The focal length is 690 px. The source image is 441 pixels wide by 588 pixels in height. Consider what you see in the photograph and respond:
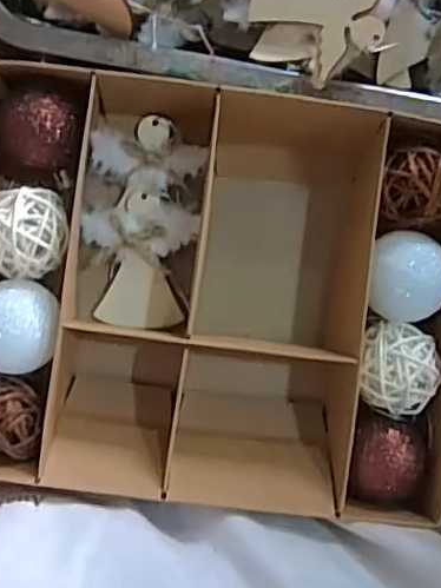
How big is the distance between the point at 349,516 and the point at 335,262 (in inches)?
4.33

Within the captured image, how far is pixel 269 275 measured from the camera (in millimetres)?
319

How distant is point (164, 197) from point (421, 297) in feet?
0.395

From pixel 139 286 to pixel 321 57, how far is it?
0.429 ft

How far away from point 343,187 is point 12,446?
0.182 metres

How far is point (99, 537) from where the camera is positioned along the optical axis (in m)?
0.263

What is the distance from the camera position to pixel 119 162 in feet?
1.004

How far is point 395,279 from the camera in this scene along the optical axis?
0.292 m

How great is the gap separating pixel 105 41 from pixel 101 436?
0.580 ft

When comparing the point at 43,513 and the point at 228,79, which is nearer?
the point at 43,513

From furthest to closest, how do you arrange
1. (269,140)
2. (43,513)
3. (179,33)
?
(179,33)
(269,140)
(43,513)

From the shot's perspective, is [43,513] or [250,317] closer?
[43,513]

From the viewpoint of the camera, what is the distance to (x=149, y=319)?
0.312 meters

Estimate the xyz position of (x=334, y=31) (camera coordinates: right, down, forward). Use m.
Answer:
(0.050, -0.116, 0.298)

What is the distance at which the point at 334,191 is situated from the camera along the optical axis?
31.6 centimetres

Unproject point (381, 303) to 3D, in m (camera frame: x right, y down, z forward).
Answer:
(0.070, 0.004, 0.297)

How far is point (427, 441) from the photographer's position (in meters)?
0.302

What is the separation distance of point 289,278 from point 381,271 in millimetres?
45

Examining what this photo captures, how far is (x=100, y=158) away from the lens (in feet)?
1.003

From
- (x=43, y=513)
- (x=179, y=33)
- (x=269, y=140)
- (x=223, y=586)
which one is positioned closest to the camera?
(x=223, y=586)

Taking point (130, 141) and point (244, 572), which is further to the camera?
point (130, 141)

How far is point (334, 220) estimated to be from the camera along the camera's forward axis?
0.317 metres

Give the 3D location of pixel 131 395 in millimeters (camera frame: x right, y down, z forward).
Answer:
(-40, 46, 314)
